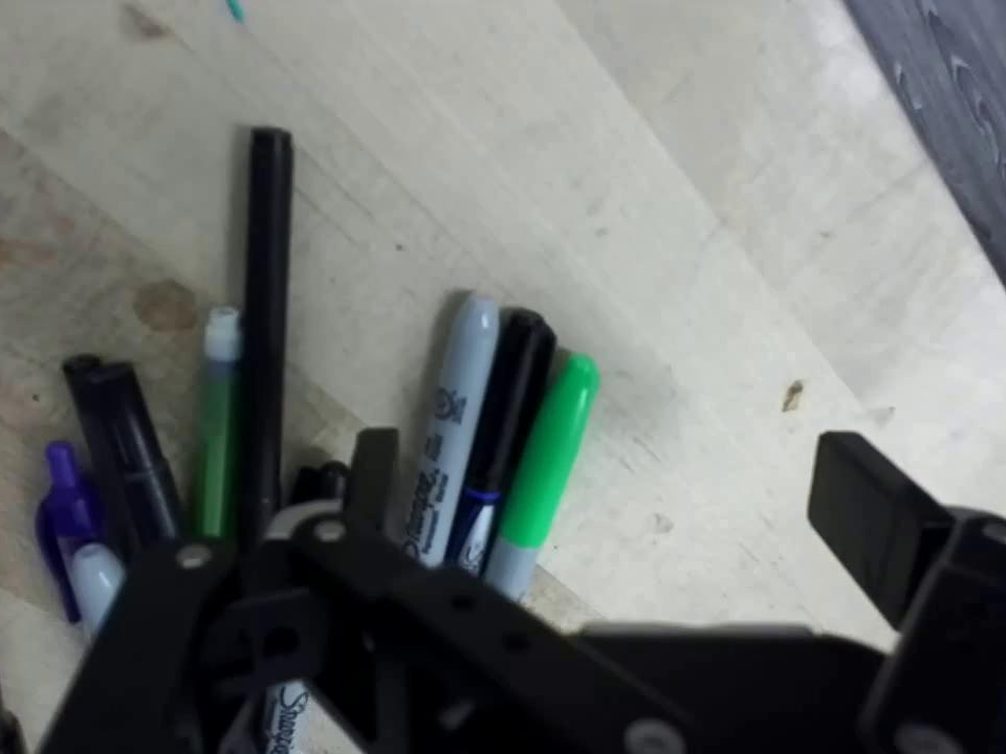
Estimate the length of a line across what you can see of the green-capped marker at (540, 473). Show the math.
Actual size ≈ 1.2 cm
Edge pixels: (519, 466), (567, 483)
Apparent size = √((567 - 519)² + (483 - 466)²) = 51 px
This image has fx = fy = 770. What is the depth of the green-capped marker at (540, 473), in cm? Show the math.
Depth = focal length · actual size / apparent size = 770 · 1.2 / 51 = 18.1 cm
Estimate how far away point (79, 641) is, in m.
0.20
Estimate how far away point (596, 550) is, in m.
0.21
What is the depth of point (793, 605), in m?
0.23
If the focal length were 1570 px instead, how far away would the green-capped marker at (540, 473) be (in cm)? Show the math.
Depth = focal length · actual size / apparent size = 1570 · 1.2 / 51 = 36.9 cm
